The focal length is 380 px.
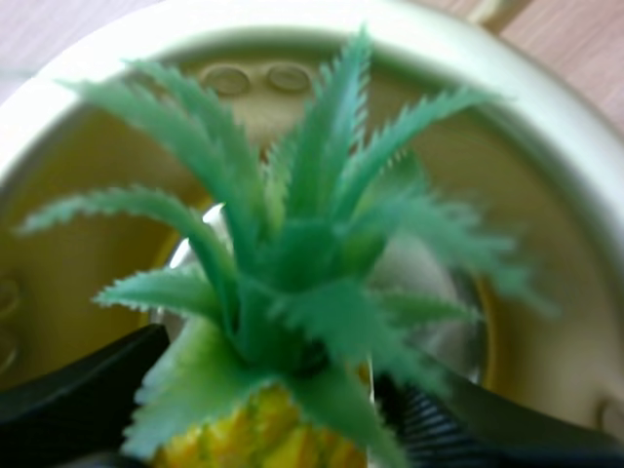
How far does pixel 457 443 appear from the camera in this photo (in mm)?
60

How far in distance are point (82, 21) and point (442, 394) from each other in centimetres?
19.8

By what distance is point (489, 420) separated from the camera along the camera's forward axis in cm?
6.1

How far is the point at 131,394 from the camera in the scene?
0.092 metres

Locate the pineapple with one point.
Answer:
(292, 322)

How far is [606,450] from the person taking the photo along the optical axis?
5.1 cm

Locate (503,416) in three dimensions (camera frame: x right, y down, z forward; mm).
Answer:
(32, 30, 62)

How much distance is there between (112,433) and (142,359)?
1.8cm

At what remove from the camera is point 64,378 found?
7.6cm

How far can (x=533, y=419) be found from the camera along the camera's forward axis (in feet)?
0.200

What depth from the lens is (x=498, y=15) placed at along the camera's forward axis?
13.5 cm

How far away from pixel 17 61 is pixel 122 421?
0.169m

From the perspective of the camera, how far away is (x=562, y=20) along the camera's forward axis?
0.132m

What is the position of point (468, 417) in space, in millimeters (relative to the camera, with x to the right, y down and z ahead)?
(26, 30, 63)
